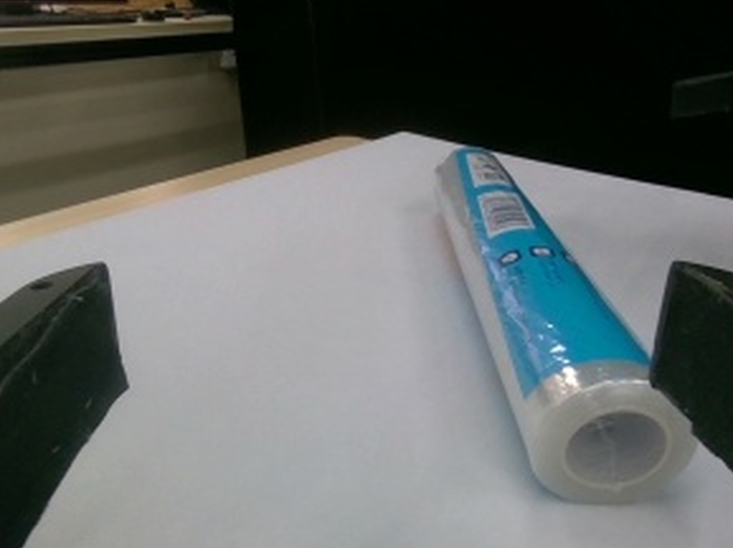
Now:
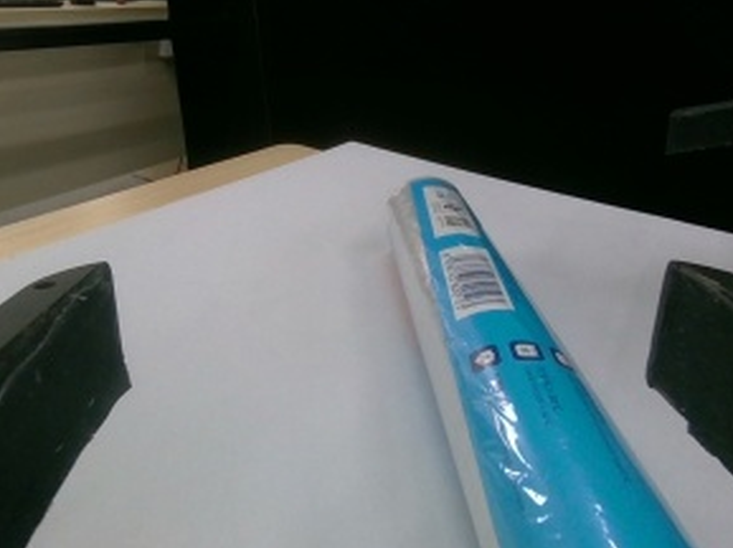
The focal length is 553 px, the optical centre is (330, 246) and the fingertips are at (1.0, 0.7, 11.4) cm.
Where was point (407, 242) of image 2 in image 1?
[451, 195]
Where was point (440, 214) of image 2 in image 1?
[479, 171]
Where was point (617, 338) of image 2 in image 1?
[632, 277]
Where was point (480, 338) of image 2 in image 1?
[507, 247]
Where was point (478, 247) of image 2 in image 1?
[510, 192]
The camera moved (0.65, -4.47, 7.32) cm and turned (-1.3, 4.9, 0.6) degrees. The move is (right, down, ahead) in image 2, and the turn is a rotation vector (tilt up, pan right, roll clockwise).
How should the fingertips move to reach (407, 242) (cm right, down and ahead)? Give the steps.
Same point in image 1: (451, 195)
Lens distortion: small
With the camera's turn undone = (451, 195) rotated by (1.3, -4.9, -0.6) degrees = (402, 182)
Disparity in y = 182 − 242 = -60 px
Pixels from centre = 182 − 246 = -64 px
Depth = (focal length × move down − pixels from centre × move ahead) / disparity = (553 × (-4.47) − (-64) × 7.32) / (-60) = (-2471.91 − (-468.48)) / (-60) = -2003.43 / (-60) = 33.4 cm
Right of the camera = (x − centre x) × depth / focal length = (407 − 330) × 33.4 / 553 = 4.7 cm
Down from the camera = (y − centre y) × depth / focal length = (242 − 246) × 33.4 / 553 = -0.2 cm
Offset = (right, down, depth) − fingertips = (4.7, -0.2, 33.4) − (1.0, 0.7, 11.4) = (3.7, -0.9, 22.0) cm
Would the fingertips close on that exact spot? no
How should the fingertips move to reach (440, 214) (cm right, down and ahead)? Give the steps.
Same point in image 1: (479, 171)
Lens distortion: small
With the camera's turn undone = (479, 171) rotated by (1.3, -4.9, -0.6) degrees = (429, 158)
Disparity in y = 158 − 214 = -56 px
Pixels from centre = 158 − 246 = -88 px
Depth = (focal length × move down − pixels from centre × move ahead) / disparity = (553 × (-4.47) − (-88) × 7.32) / (-56) = (-2471.91 − (-644.16)) / (-56) = -1827.75 / (-56) = 32.6 cm
Right of the camera = (x − centre x) × depth / focal length = (440 − 330) × 32.6 / 553 = 6.5 cm
Down from the camera = (y − centre y) × depth / focal length = (214 − 246) × 32.6 / 553 = -1.9 cm
Offset = (right, down, depth) − fingertips = (6.5, -1.9, 32.6) − (1.0, 0.7, 11.4) = (5.5, -2.6, 21.2) cm
Would the fingertips close on that exact spot? no
